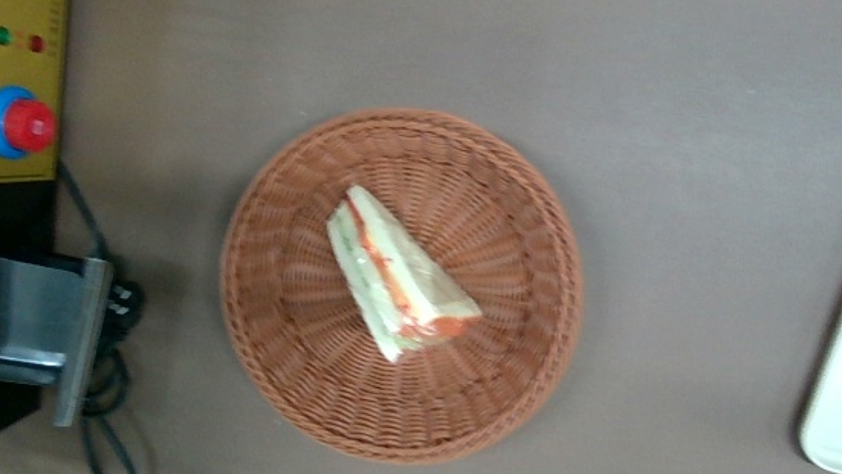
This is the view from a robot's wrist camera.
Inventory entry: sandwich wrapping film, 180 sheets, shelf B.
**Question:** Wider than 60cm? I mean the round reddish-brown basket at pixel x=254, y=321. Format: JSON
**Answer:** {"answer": false}

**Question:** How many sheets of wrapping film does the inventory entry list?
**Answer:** 180 sheets

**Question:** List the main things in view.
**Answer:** Basket, sandwich, yellow panel with button, metal piece, black cables, white object

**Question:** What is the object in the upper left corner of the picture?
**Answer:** A yellow panel with a red button

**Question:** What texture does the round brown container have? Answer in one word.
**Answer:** Woven

